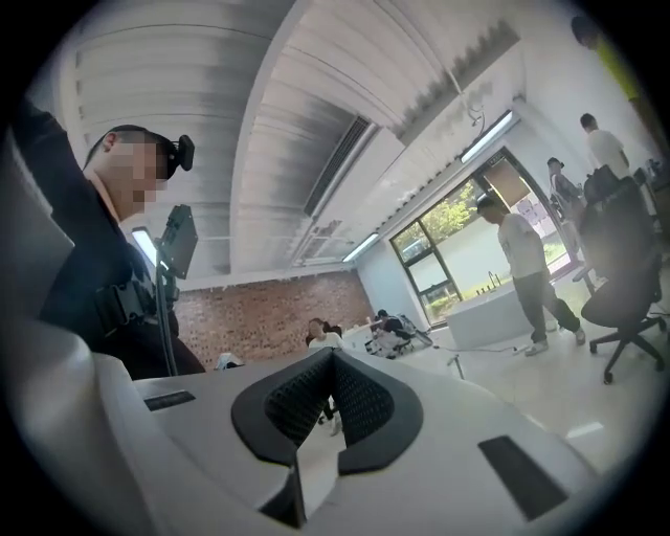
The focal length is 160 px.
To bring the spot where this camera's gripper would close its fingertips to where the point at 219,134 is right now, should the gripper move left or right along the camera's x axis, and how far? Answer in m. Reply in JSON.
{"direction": "left", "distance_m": 1.683}

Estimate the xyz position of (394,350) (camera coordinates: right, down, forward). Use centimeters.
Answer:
(255.3, 325.7, 518.2)

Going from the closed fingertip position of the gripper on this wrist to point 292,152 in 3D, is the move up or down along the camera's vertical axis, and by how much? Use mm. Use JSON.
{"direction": "up", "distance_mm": 2163}

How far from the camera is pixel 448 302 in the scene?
5.25m

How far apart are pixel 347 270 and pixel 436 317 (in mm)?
4930

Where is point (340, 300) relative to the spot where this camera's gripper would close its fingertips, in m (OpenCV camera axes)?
(0.696, 1.734, 7.255)

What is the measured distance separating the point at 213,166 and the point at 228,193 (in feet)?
2.24

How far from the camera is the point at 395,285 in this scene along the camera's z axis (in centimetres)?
684.3

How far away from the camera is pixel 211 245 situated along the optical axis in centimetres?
398.0

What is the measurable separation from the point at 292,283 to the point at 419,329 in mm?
5900

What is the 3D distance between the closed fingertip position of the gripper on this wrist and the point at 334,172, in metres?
3.28

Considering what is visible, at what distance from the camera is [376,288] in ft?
25.58

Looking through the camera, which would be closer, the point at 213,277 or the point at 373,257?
the point at 213,277

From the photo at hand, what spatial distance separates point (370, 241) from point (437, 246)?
2.80m

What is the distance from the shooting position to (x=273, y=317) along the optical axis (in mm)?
5599

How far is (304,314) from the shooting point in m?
6.22

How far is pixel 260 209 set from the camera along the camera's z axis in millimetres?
3555

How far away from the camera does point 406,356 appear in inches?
182.90

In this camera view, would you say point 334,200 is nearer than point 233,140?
No

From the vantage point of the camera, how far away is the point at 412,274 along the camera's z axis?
651.1 centimetres

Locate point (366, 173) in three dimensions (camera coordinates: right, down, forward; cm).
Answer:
(87.4, -195.4, 303.4)

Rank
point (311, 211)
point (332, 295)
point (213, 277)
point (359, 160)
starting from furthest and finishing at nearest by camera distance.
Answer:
point (332, 295)
point (213, 277)
point (311, 211)
point (359, 160)

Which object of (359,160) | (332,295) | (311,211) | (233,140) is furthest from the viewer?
(332,295)

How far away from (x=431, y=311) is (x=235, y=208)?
25.738 feet

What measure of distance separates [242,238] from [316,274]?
4015mm

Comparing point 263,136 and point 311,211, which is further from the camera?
point 311,211

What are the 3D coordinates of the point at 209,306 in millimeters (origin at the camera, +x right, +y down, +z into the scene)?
(-4113, 1500, 4688)
